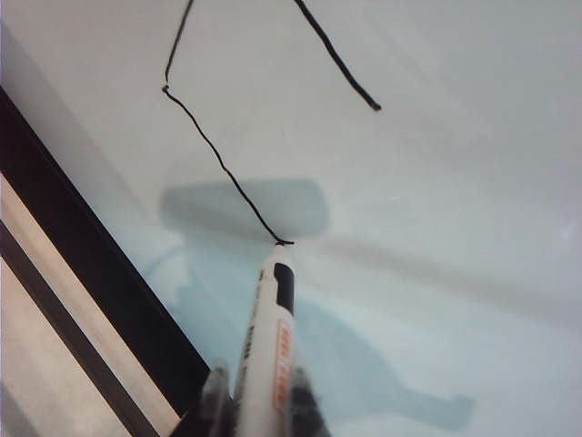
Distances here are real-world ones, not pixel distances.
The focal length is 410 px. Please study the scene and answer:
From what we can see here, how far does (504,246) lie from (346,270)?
64 millimetres

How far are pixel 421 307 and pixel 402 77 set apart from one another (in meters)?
0.081

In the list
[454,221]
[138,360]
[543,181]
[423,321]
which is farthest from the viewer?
[138,360]

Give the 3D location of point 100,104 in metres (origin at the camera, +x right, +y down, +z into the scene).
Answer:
(-0.114, -0.066, 0.242)

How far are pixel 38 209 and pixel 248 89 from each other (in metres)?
0.232

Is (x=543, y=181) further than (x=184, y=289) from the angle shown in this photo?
No

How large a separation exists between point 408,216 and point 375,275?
0.032 metres

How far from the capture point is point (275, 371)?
0.095 m

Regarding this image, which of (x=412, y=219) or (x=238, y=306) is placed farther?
(x=238, y=306)

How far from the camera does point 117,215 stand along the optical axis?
0.295 m

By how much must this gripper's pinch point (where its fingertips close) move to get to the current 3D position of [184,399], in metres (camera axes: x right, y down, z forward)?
(-0.070, 0.092, 0.198)

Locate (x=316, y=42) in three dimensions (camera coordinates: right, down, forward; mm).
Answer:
(6, -56, 133)

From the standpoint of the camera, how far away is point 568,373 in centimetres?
12.5

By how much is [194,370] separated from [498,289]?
0.244 m

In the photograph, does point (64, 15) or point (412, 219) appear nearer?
point (412, 219)

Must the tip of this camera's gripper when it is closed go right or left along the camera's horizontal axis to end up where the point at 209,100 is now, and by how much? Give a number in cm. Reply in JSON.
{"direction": "left", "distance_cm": 2.8}

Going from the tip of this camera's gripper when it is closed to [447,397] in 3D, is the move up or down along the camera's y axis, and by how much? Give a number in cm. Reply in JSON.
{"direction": "down", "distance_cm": 3.3}

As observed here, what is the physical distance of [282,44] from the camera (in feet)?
0.467

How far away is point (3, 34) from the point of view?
11.57 inches

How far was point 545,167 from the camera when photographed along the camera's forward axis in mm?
106

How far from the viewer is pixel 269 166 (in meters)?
0.172

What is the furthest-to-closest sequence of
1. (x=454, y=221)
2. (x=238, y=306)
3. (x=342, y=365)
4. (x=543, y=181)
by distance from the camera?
1. (x=238, y=306)
2. (x=342, y=365)
3. (x=454, y=221)
4. (x=543, y=181)

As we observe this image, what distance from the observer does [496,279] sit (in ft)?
0.418

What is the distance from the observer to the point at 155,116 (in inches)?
8.30

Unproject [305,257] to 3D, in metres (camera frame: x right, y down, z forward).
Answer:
(0.004, 0.018, 0.182)

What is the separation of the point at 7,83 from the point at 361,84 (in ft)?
1.065

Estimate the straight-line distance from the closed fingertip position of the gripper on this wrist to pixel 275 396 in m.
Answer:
0.012
